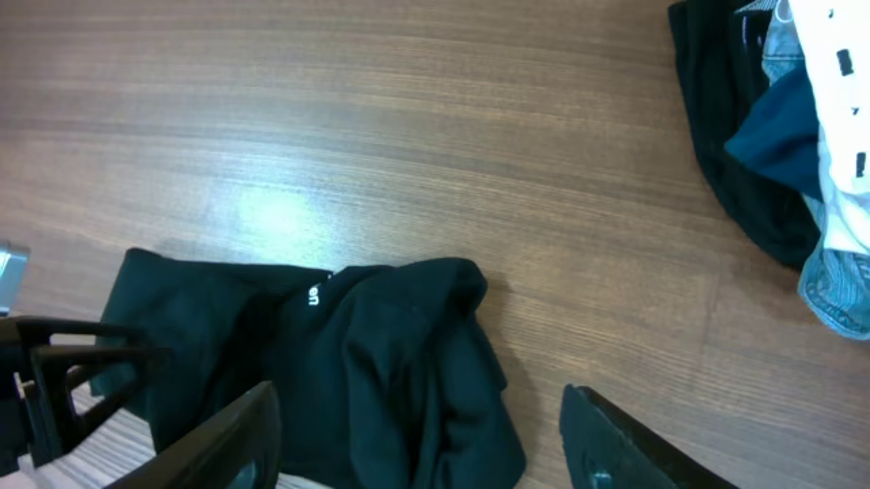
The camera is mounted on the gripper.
[request] If I'm the end effector, what's the offset to the cloth at pixel [838, 49] from my fingertips (centimetres)? Format: JSON Use signs: + is right and down and forward.
[reply] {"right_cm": 22.2, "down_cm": -6.8, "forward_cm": 19.2}
[request] How far forward until the jaws are level with the dark fabric at pixel [775, 141] (centimetres)? Format: JSON
[reply] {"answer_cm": 20.9}
[request] Which way in the onboard image, up or down, gets the tool pointing at the dark fabric at pixel [775, 141]? Format: JSON
[reply] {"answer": "up"}
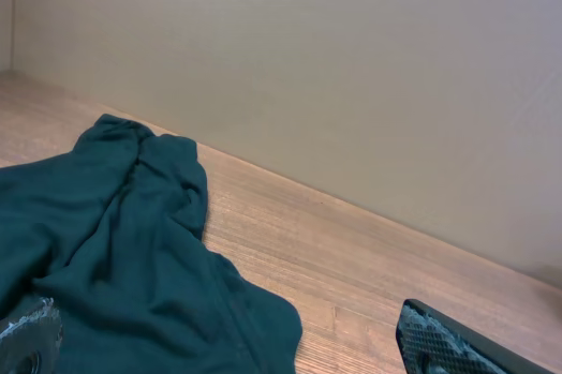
[request] How far forward until the jaws are level with the dark fabric at pixel [71, 228] (centimetres)? Format: JSON
[reply] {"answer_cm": 19.1}
